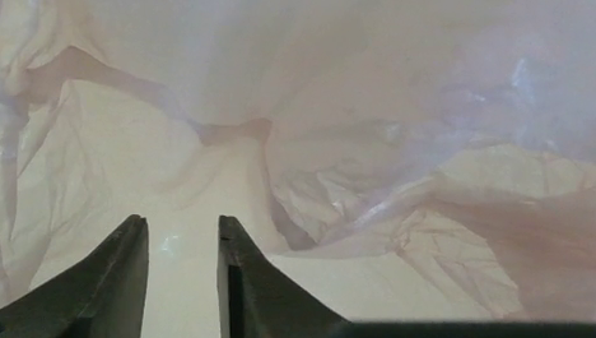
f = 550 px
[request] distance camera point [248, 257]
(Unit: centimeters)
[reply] 11 cm
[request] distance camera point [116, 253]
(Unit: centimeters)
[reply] 11 cm
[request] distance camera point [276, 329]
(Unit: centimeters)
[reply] 7 cm
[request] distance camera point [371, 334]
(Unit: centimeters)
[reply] 4 cm
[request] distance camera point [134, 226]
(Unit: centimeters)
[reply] 13 cm
